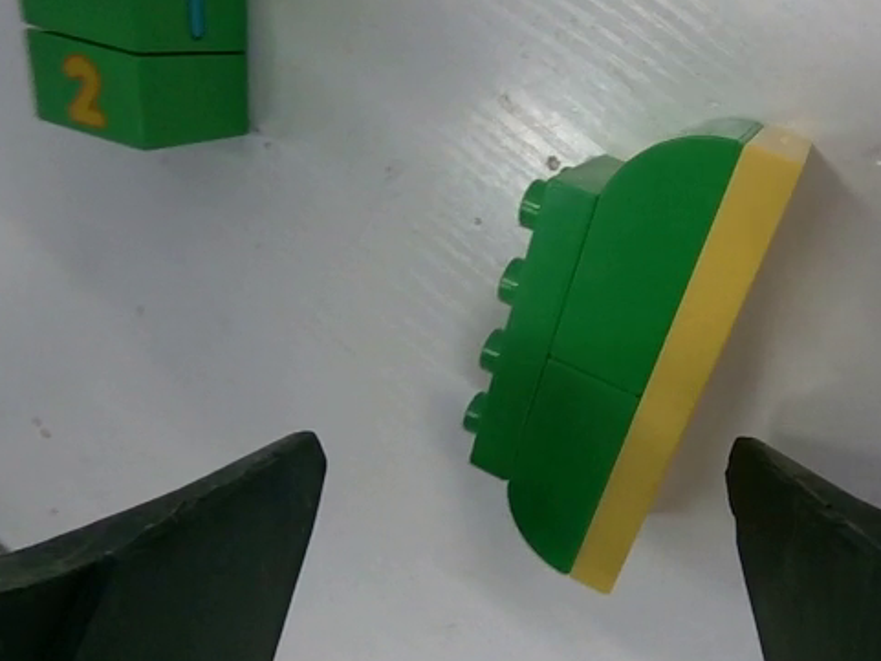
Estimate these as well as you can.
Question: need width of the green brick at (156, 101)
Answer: 18 millimetres

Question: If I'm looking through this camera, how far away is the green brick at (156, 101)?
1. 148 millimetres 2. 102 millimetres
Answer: 1. 148 millimetres

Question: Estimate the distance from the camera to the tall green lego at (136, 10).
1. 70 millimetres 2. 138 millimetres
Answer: 2. 138 millimetres

